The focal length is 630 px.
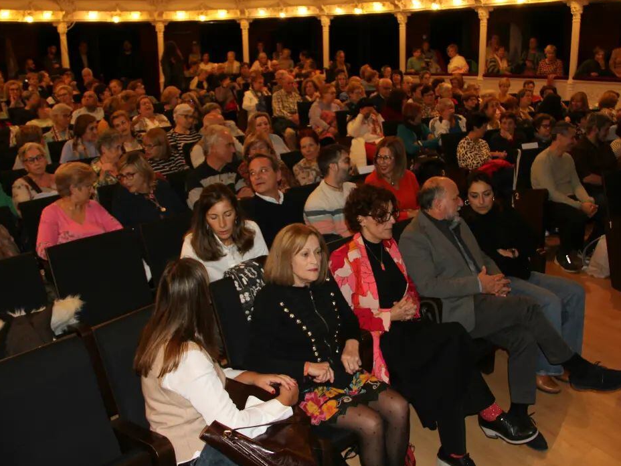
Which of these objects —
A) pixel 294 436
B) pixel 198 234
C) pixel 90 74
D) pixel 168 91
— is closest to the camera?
pixel 294 436

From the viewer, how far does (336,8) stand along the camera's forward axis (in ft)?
52.0

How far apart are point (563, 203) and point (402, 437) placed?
135 inches

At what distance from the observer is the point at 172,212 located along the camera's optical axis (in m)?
4.42

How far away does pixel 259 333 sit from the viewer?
2.58 meters

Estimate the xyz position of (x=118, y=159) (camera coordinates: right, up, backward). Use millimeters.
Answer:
(-1504, 580, -4947)

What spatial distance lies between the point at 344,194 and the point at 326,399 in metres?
1.84

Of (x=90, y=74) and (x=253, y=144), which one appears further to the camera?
(x=90, y=74)

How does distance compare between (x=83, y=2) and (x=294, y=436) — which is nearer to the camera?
(x=294, y=436)

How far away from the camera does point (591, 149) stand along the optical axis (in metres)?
5.93

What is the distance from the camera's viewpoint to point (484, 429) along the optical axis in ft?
10.3

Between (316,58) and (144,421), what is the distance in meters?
17.2

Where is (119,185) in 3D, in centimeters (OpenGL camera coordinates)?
(-132, 33, -435)

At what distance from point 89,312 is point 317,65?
16053 mm

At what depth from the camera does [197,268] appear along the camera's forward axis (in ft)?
7.17

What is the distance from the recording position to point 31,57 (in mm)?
15843

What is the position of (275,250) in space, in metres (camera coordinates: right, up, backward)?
(-0.15, -0.07, -2.67)

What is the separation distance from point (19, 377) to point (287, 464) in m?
0.93

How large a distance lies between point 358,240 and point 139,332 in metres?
1.17

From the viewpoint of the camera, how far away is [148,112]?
24.7 feet

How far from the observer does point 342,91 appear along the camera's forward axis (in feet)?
34.5

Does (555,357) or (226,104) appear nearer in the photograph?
(555,357)

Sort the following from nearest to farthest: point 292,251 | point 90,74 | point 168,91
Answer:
point 292,251 → point 168,91 → point 90,74
